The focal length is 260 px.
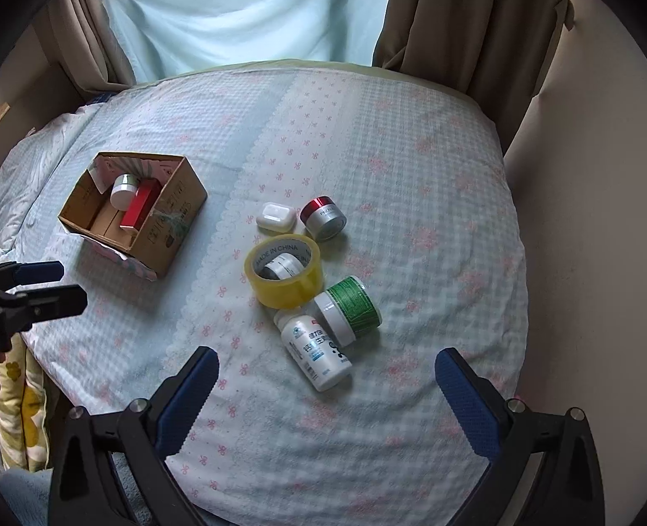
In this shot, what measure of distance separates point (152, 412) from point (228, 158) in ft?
1.567

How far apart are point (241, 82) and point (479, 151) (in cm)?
63.7

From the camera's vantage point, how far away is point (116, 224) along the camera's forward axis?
0.405 metres

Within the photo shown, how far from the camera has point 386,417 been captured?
10.38 inches

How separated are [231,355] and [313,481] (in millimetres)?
199

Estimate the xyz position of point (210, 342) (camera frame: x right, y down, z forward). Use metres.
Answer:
(-0.156, 0.107, 0.316)

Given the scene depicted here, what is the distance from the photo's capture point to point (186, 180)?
0.348m

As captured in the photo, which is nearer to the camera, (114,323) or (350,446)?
(350,446)

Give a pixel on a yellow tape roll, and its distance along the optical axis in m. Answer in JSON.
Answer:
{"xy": [289, 290], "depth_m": 0.286}

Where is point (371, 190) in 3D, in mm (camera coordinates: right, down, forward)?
(78, -118, 402)

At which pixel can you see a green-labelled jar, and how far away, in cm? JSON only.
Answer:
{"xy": [350, 313], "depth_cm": 26.8}

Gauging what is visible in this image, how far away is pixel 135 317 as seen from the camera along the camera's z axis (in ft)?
1.079

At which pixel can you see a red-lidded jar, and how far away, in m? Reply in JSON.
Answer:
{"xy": [324, 218], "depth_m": 0.333}

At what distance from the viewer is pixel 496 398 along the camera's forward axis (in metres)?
0.064

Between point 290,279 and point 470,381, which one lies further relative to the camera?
point 290,279

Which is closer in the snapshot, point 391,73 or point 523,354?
point 523,354

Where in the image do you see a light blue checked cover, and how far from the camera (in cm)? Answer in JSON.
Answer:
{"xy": [408, 158], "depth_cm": 42.7}

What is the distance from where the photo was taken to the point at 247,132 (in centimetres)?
47.4

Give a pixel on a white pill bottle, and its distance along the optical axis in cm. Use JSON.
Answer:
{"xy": [318, 353], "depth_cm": 26.3}

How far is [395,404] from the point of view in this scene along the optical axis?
0.269m

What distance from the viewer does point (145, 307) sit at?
33.7 centimetres

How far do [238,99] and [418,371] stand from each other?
69.3cm

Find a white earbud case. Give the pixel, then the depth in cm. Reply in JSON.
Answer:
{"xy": [276, 218], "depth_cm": 37.1}
